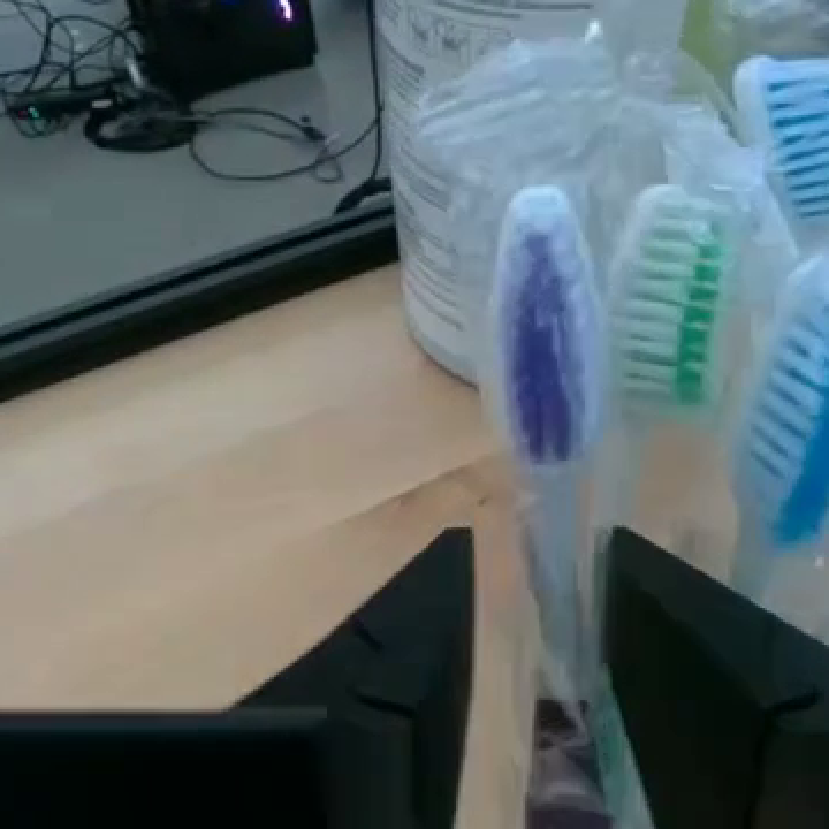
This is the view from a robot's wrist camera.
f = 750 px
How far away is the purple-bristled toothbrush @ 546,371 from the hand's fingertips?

It's 2.9 cm.

